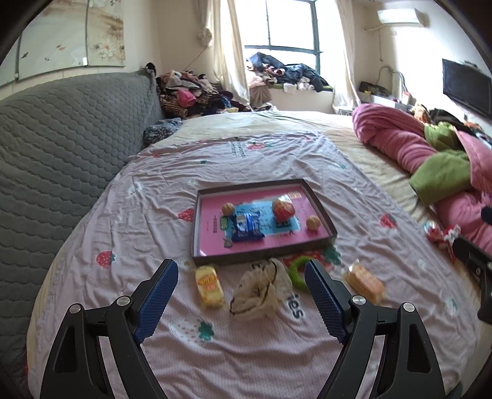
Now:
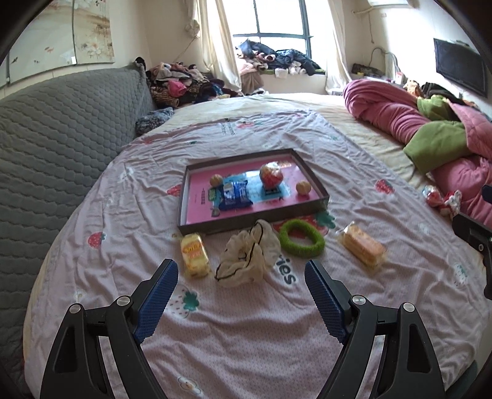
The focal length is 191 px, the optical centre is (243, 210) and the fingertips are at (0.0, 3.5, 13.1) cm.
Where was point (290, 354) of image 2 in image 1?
[295, 380]
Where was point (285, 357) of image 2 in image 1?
[291, 382]
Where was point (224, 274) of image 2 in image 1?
[239, 309]
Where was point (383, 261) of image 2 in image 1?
[382, 298]
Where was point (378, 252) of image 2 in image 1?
[378, 291]
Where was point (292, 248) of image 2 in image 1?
[301, 285]
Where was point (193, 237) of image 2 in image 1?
[208, 269]
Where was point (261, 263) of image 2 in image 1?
[274, 301]
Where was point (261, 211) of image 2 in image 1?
[273, 248]
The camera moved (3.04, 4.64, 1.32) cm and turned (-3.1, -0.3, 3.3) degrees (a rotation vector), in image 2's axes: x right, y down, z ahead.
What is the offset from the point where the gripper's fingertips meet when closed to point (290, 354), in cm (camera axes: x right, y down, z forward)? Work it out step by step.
In image 1: (295, 380)
Lens distortion: too large to triangulate
Depth ≈ 17.5 cm
Right of the camera ≈ 5.7 cm
Down from the camera ≈ 17.4 cm
From the fingertips = (right, down, depth) - fingertips = (5.7, 17.4, 17.5) - (0.0, 3.5, 13.1) = (5.7, 13.9, 4.4) cm
Between the fingers? no
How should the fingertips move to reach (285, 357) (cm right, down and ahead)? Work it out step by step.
In image 1: (291, 382)
Lens distortion: too large to triangulate
Depth ≈ 17.3 cm
Right of the camera ≈ 5.0 cm
Down from the camera ≈ 17.6 cm
From the fingertips = (right, down, depth) - fingertips = (5.0, 17.6, 17.3) - (0.0, 3.5, 13.1) = (5.0, 14.1, 4.2) cm
Between the fingers? no
